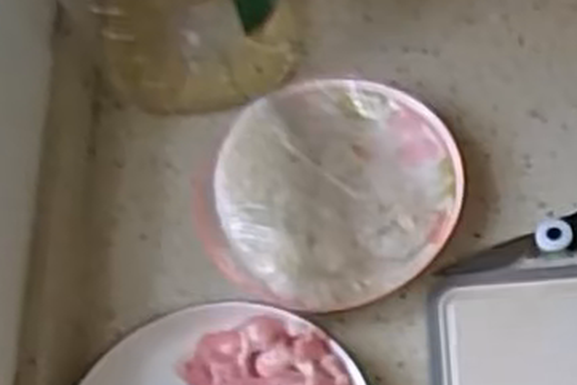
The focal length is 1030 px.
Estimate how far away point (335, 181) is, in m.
0.680
